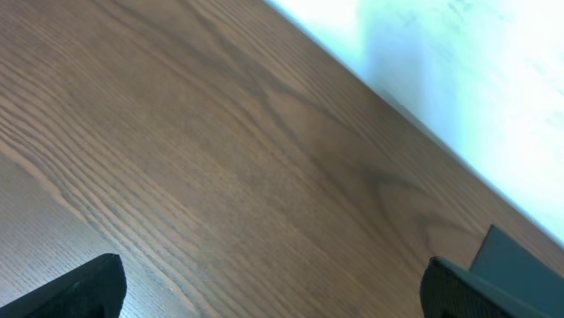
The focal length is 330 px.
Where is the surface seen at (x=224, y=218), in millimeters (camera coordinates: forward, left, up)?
(375, 67, -69)

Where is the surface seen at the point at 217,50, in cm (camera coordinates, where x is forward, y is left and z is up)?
(41.6, 8.4, 14.0)

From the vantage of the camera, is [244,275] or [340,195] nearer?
[244,275]

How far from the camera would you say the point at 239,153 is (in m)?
0.39

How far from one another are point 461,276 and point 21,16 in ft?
1.66

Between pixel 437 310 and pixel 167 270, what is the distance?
323 mm

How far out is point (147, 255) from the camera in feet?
1.15

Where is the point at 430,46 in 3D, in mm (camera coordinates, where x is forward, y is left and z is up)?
(365, -166, 125)

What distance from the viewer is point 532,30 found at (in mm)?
294

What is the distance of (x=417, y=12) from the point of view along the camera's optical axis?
1.130 feet

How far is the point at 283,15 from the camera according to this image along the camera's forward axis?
44.6 centimetres

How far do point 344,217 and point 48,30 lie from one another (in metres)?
0.43

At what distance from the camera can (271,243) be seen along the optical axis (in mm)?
380

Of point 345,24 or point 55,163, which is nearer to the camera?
point 55,163

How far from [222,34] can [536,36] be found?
33.7 cm

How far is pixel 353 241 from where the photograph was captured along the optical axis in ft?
1.31

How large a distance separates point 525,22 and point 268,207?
30.9cm

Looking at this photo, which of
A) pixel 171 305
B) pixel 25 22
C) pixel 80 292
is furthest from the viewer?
pixel 25 22

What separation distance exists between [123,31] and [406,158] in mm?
400

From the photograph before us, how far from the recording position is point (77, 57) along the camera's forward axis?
1.243 feet

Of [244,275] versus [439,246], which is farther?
[439,246]

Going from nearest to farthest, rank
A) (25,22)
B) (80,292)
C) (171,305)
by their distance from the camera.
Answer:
(80,292)
(171,305)
(25,22)

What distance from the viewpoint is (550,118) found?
34.8 centimetres
